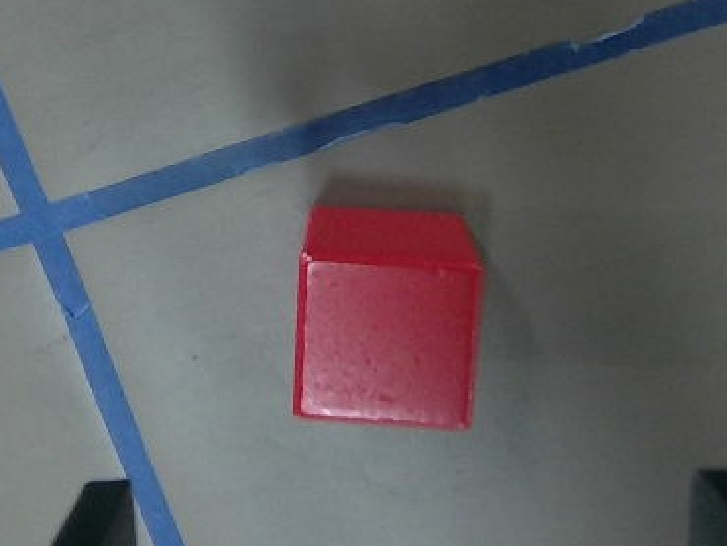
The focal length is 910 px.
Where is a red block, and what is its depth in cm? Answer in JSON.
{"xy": [390, 277], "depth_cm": 23.9}
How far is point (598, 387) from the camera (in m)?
0.290
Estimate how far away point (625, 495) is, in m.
0.298
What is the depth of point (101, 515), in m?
0.132
